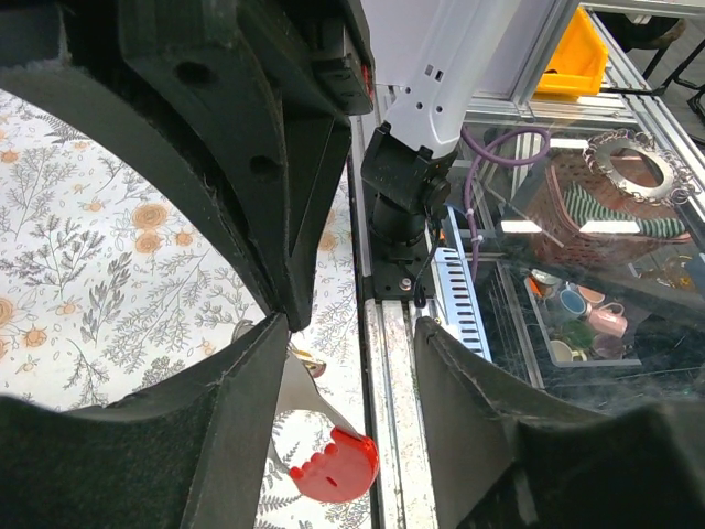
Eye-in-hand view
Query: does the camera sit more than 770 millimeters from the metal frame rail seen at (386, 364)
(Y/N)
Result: N
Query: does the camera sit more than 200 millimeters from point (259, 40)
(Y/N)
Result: N
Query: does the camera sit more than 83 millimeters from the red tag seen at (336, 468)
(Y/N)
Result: Y
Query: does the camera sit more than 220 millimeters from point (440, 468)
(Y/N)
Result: N
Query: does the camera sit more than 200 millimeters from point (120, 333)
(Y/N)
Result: Y
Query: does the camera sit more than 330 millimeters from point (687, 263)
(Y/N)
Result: Y
